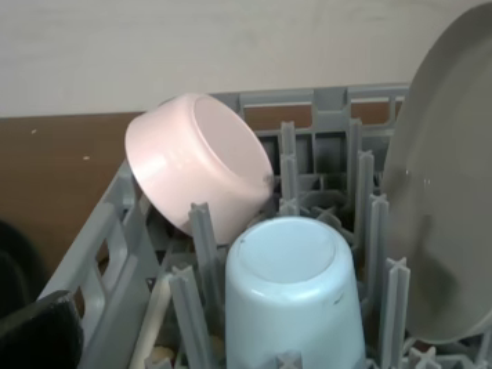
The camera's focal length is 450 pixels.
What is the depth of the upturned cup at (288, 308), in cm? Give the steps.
Physical size: about 6.2 cm
Edge pixels: (225, 308), (360, 308)
Size in pixels = 360 - 225 = 135 px
Depth = focal length * physical size / size in pixels = 450 * 6.2 / 135 = 20.7 cm
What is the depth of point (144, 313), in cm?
29.0
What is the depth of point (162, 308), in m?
0.301
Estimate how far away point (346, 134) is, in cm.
42.3
